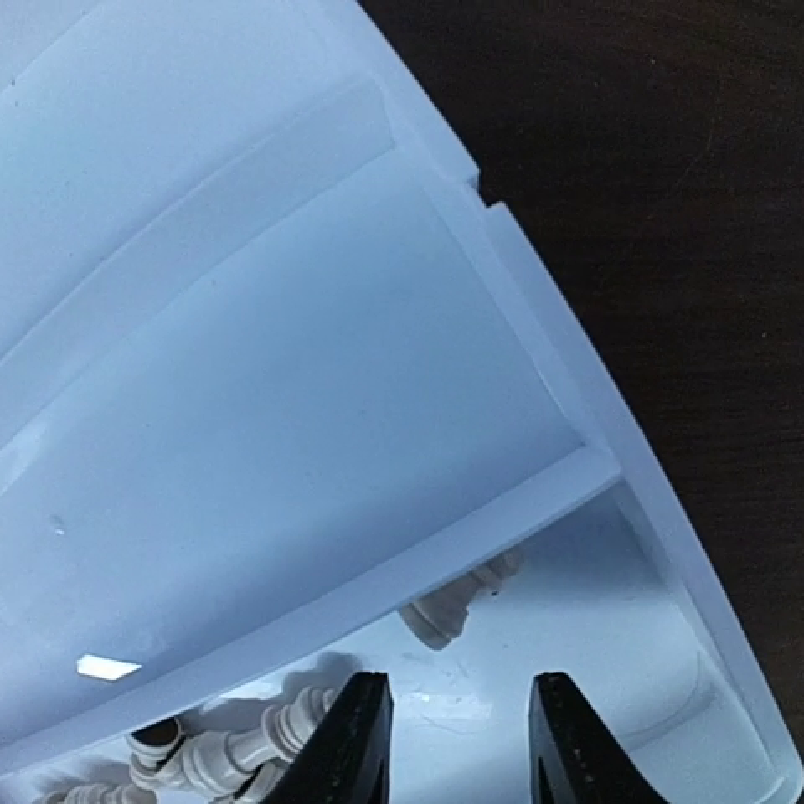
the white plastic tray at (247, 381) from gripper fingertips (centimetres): 8.1
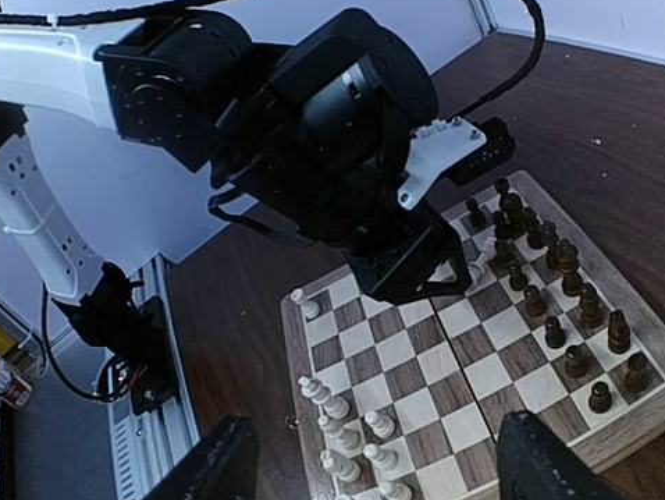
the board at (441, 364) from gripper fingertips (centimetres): 27.0
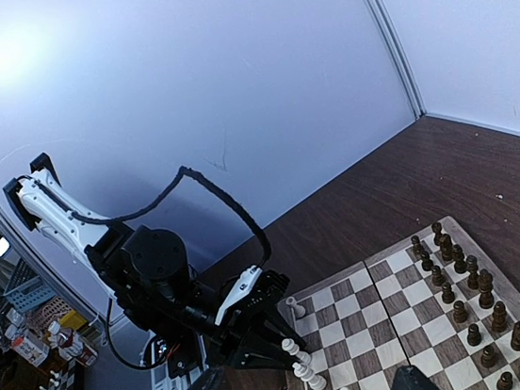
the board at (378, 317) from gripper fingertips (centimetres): 29.3
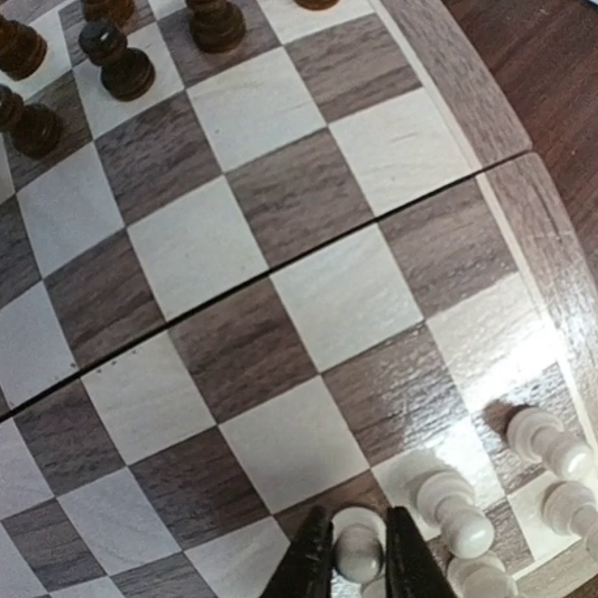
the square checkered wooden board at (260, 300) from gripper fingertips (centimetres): 6.0
